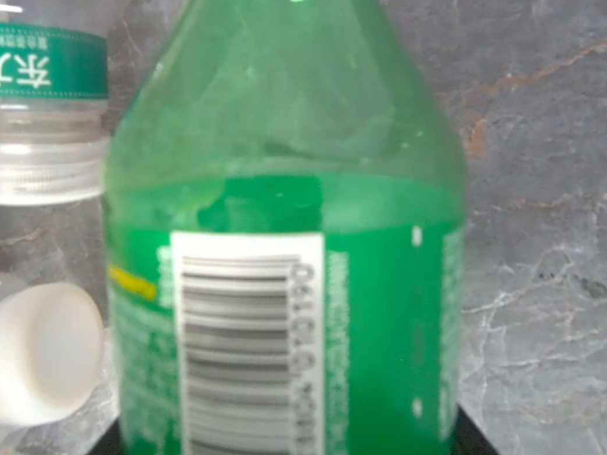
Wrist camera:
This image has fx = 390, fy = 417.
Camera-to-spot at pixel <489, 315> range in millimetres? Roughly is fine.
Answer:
149 mm
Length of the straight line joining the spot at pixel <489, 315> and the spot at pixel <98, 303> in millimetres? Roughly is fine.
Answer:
150 mm
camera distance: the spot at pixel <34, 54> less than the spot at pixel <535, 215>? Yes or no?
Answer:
yes
